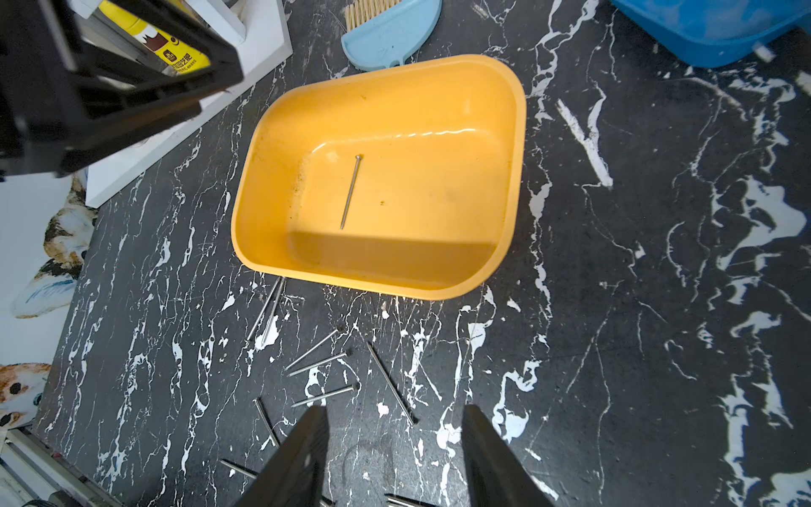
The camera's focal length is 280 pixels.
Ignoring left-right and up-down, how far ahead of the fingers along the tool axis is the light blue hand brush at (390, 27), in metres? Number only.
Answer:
0.341
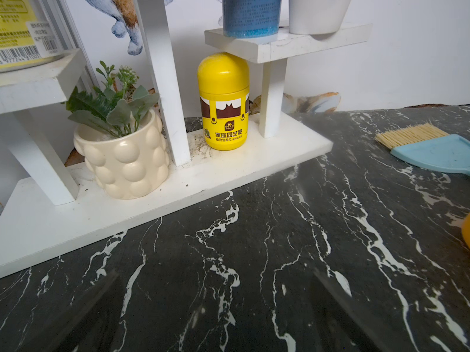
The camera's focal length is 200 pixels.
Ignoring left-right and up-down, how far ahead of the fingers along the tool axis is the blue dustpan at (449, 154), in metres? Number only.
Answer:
0.204
